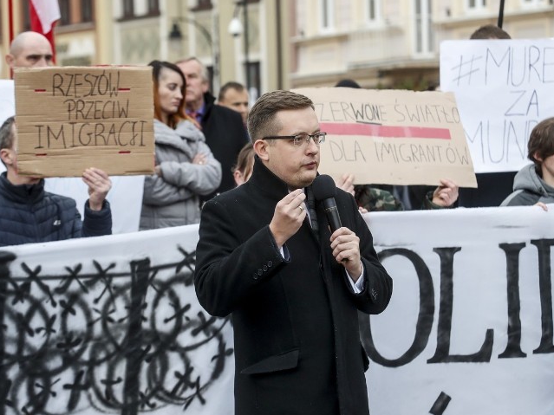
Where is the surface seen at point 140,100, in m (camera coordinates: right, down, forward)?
(-0.62, -0.49, 6.36)

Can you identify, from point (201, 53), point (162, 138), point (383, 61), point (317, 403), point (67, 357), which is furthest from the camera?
point (201, 53)

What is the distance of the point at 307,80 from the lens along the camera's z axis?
33566 millimetres

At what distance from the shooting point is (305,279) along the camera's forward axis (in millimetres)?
4310

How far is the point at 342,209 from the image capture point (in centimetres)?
447

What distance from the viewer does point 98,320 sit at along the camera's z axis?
5721 mm

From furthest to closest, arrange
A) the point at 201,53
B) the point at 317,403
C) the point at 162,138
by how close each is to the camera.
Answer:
1. the point at 201,53
2. the point at 162,138
3. the point at 317,403

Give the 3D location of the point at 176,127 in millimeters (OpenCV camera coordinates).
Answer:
(-512, -406, 7139)

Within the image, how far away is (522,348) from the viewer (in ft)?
19.8

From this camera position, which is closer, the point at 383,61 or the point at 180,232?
the point at 180,232

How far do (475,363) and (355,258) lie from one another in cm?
195

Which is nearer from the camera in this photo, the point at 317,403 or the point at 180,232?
the point at 317,403

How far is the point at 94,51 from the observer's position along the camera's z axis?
41.2m

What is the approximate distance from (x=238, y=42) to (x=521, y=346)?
31.0 m

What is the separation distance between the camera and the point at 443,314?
19.7 ft

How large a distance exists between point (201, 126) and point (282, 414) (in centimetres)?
413

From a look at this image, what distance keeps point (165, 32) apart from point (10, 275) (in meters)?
33.5

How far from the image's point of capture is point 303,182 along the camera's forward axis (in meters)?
4.29

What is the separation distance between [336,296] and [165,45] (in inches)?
1375

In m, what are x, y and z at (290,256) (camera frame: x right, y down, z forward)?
(0.04, 0.15, 4.25)

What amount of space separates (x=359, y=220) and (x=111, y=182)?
216 centimetres

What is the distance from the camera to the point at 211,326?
19.0 ft

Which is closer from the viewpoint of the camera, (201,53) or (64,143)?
(64,143)
